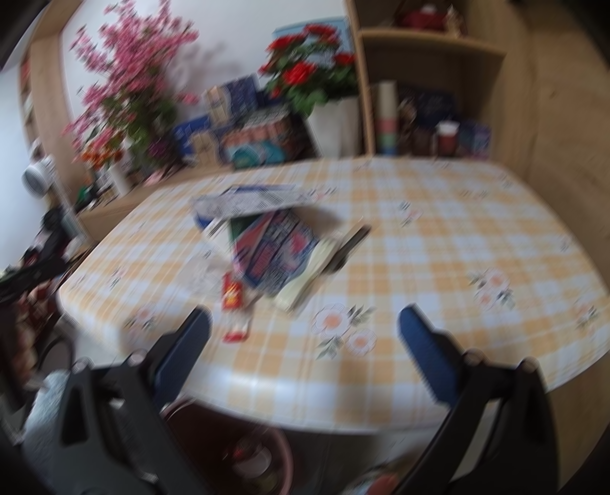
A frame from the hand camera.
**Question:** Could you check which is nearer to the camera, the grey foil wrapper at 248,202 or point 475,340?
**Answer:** Point 475,340 is closer to the camera.

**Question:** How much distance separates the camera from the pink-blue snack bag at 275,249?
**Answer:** Approximately 0.287 m.

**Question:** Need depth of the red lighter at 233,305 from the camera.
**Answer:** Estimated at 0.247 m.

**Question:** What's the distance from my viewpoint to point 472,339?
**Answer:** Depth: 0.177 m.

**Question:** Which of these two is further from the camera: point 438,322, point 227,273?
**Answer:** Point 227,273 sits farther back.

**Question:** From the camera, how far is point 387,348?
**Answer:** The camera is 0.196 m from point 387,348.

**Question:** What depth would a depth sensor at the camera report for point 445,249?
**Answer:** The depth is 0.280 m.

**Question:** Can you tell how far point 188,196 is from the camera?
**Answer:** Depth: 0.605 m.

